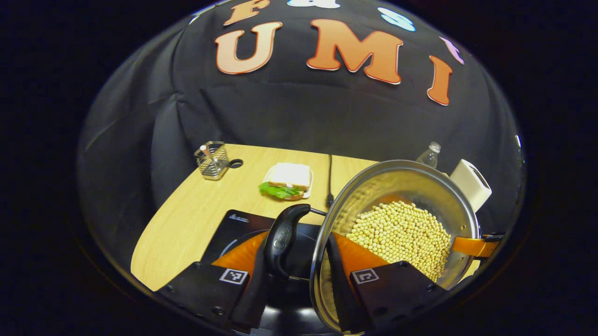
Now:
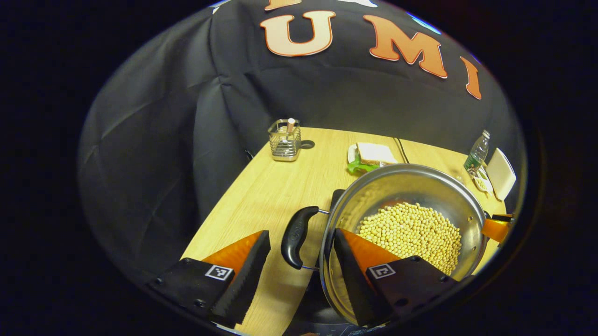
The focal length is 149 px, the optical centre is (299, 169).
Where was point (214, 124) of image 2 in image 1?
[171, 138]
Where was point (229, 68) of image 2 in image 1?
[187, 87]
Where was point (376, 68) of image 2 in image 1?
[313, 81]
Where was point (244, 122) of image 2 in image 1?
[196, 138]
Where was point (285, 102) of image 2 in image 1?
[231, 119]
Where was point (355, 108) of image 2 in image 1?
[289, 121]
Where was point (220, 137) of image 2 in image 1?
[175, 151]
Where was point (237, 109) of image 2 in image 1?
[191, 125]
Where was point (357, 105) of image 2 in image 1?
[290, 118]
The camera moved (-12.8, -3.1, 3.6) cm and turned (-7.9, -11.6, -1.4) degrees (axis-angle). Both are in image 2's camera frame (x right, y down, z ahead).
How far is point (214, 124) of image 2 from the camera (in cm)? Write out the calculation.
Same point in image 1: (171, 138)
Lens distortion: too large to triangulate
Depth ~ 57.7 cm
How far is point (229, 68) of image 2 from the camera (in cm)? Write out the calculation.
Same point in image 1: (187, 87)
Lens distortion: too large to triangulate
Depth ~ 44.2 cm
